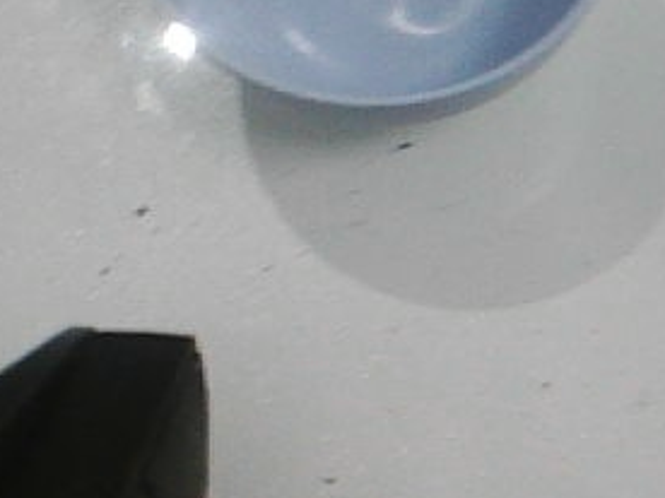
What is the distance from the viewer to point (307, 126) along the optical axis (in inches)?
14.02

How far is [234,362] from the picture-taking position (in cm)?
33.7

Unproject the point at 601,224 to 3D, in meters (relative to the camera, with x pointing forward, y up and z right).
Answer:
(0.333, 0.007, 0.077)

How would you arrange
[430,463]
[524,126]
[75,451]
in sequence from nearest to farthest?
[75,451]
[430,463]
[524,126]

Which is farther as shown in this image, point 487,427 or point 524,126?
point 524,126

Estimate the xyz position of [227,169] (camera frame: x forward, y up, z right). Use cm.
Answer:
(35.5, 2.4, -3.1)

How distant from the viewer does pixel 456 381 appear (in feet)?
1.069

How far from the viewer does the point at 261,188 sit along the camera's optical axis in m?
0.352

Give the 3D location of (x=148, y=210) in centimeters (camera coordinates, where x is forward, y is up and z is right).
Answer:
(35.5, 1.2, -5.3)

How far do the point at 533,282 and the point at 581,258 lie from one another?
0.015m

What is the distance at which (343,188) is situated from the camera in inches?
13.70

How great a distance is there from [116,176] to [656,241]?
0.159 m

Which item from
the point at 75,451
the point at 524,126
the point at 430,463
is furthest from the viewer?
the point at 524,126

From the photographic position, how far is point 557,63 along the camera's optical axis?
0.351 meters

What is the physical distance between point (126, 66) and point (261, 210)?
0.065 m

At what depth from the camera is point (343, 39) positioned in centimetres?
36.3

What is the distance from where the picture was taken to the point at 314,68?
0.360 meters

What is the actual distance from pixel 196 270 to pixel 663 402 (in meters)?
0.136

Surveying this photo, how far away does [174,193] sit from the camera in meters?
0.355

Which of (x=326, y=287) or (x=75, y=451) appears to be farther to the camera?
(x=326, y=287)

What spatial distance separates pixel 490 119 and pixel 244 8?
8.3 centimetres

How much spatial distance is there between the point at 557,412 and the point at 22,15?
0.206 metres

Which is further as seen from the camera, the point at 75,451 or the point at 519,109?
the point at 519,109
